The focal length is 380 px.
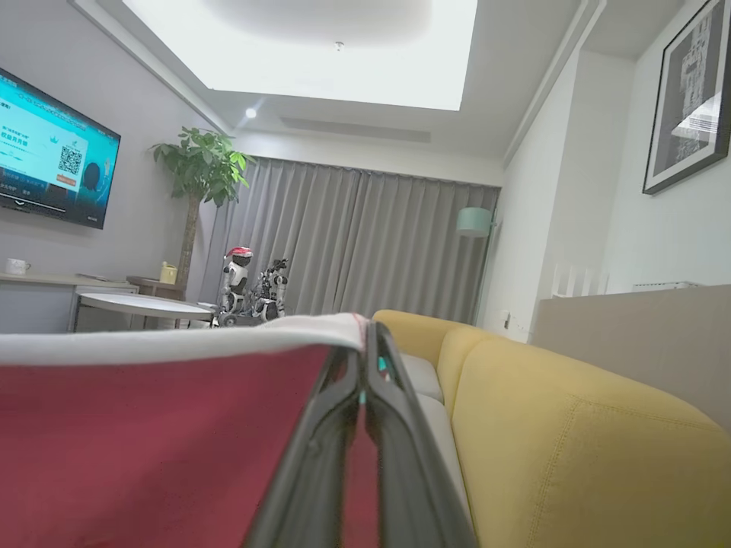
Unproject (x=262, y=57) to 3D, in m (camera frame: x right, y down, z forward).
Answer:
(-0.812, -1.700, 3.047)

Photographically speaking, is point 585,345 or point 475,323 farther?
point 475,323

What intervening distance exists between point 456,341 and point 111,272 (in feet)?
8.859

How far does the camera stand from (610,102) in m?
1.910

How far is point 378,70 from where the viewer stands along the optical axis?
291.6 cm

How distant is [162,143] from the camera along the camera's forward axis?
11.024 feet

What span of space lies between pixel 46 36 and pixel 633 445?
340.1 centimetres

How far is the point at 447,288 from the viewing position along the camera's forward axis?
3.890 m

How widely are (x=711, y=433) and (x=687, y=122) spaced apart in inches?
49.33

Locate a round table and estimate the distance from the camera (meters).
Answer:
(146, 307), 2.099 meters

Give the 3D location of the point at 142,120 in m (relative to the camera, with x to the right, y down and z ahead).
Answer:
(-1.834, -1.262, 3.123)

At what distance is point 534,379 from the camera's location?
747mm

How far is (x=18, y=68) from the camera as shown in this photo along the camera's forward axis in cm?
214.1

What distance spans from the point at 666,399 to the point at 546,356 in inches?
14.93

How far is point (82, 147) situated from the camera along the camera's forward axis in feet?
8.252

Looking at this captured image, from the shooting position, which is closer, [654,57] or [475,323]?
[654,57]

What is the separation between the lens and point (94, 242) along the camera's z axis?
275.9 centimetres

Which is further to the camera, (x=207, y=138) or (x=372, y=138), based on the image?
(x=372, y=138)

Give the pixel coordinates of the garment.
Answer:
[84, 442]
